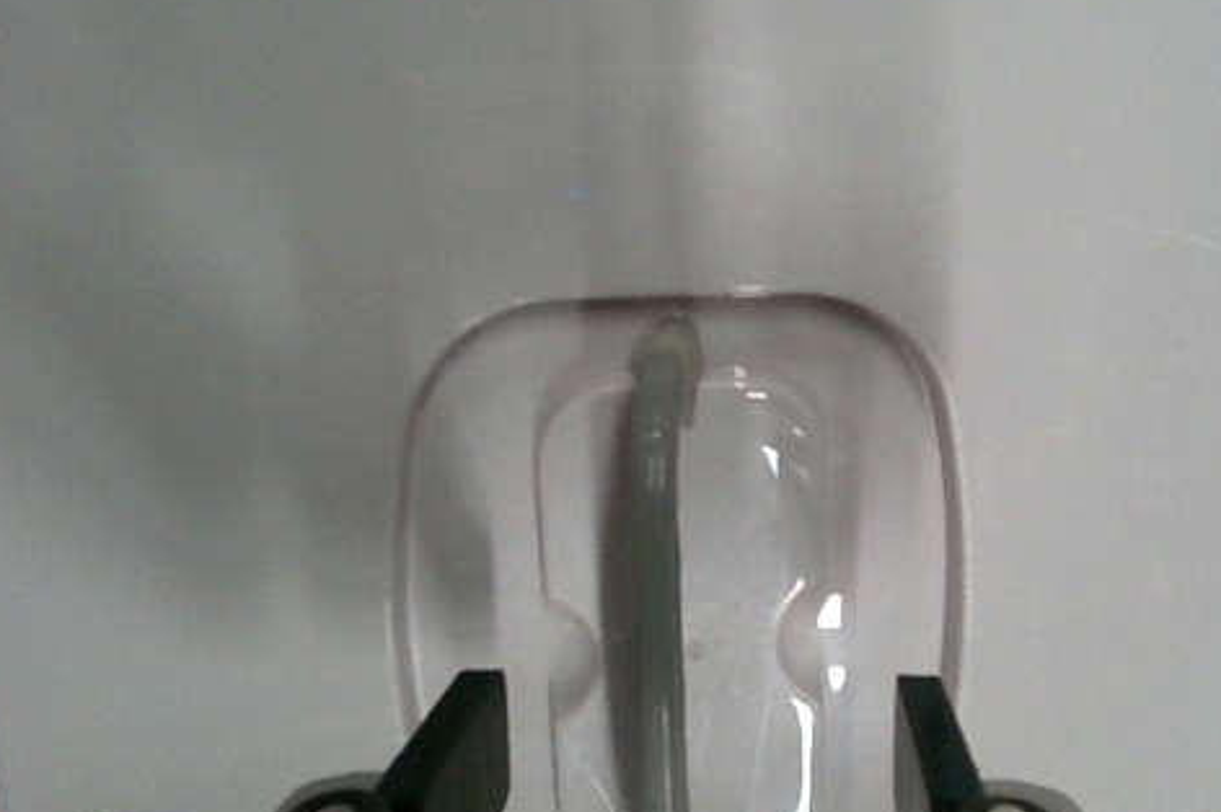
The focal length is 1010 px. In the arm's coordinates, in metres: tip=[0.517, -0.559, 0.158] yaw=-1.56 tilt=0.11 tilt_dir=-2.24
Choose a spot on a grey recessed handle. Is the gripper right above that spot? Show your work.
Grey recessed handle: pixel (658, 632)
Going straight down, the gripper lands at: (695, 675)
Gap right in the image ~ -0.007 m
Gap up in the image ~ 0.012 m
Image right, in the arm's axes = (cos(yaw), sin(yaw)) = (cos(-1.56), sin(-1.56)) = (0.011, -1.000)
Image up, in the arm's axes = (-sin(yaw), cos(yaw)) = (1.000, 0.011)
Move = gap right * image right + gap up * image up = -0.007 * (0.011, -1.000) + 0.012 * (1.000, 0.011) = (0.012, 0.007) m
Goal = tip + move = (0.517, -0.559) + (0.012, 0.007) = (0.529, -0.552) m
Distance to move = sqrt(0.012**2 + 0.007**2) = 0.014 m
Lined up (within 0.02 m)? 0.014 < 0.02, so yes
